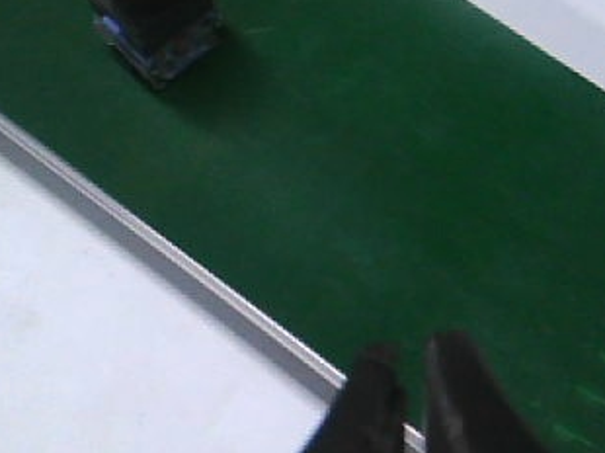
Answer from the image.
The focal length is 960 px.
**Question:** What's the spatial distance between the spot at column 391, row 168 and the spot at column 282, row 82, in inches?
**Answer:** 2.1 in

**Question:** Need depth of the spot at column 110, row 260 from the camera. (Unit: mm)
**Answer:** 410 mm

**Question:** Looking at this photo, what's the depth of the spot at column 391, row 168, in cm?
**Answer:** 34.4 cm

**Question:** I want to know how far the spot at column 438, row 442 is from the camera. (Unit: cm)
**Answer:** 9.2 cm

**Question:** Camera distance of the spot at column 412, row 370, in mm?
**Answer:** 102 mm

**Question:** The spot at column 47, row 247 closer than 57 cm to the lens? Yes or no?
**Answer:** Yes

